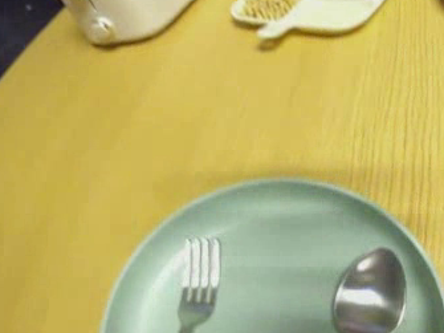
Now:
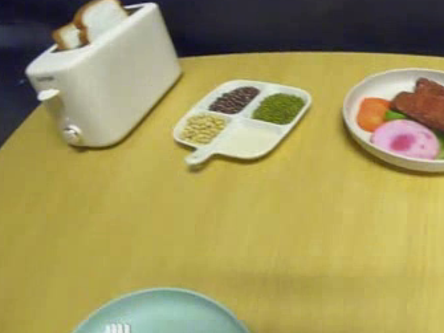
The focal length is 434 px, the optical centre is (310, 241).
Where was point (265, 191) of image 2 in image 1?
[366, 65]
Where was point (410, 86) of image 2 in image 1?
out of view
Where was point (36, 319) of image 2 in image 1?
[71, 247]
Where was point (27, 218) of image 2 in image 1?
[50, 130]
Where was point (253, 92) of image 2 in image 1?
out of view
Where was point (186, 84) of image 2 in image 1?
out of view
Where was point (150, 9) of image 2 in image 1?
out of view
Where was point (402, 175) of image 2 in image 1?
out of view
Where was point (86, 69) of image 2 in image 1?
out of view
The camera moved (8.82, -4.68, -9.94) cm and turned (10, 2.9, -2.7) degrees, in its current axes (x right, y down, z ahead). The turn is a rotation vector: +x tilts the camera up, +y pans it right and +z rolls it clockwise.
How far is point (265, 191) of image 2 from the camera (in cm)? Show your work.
Same point in image 1: (366, 65)
Lens distortion: too large to triangulate
Depth by eye: about 48.2 cm
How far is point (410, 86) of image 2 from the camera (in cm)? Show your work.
Same point in image 1: out of view, so can't triangulate
Depth by eye: about 55.0 cm
